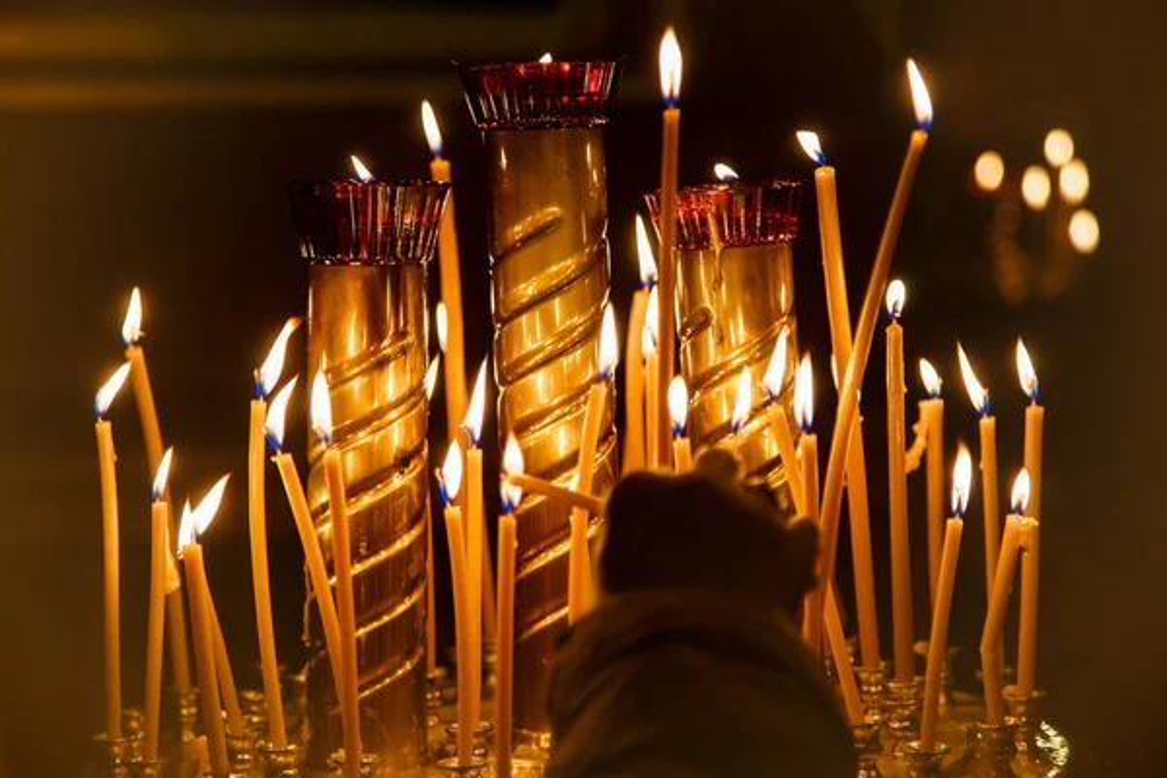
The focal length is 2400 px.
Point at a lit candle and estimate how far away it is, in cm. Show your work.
Pixel: (868, 333)
Opposite edges: (821, 601), (915, 65)
Apparent size = sqrt((915 - 821)^2 + (601 - 65)^2) = 544 px
Real size ≈ 24.0 cm
Depth = focal length * real size / apparent size = 2400 * 24.0 / 544 = 105.9 cm
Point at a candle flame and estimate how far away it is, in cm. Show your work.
Pixel: (477, 409)
Opposite edges: (471, 446), (483, 360)
Apparent size = sqrt((483 - 471)^2 + (446 - 360)^2) = 87 px
Real size ≈ 3.7 cm
Depth = focal length * real size / apparent size = 2400 * 3.7 / 87 = 102.1 cm
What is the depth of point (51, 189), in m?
1.384
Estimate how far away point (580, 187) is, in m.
1.112
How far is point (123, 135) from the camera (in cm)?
139.6
